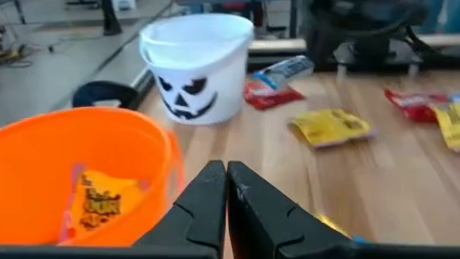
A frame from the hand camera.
> Wedging a spacer between the yellow packet @ (330, 126) and the red packet @ (413, 103), should it be placed just right or left of the yellow packet @ (330, 126) in the image?
A: left
B: right
B: right
> In the camera's view, which way would the red packet @ (413, 103) need to slide to line up with the yellow packet @ (330, 126): left or right?
A: right
B: left
B: left
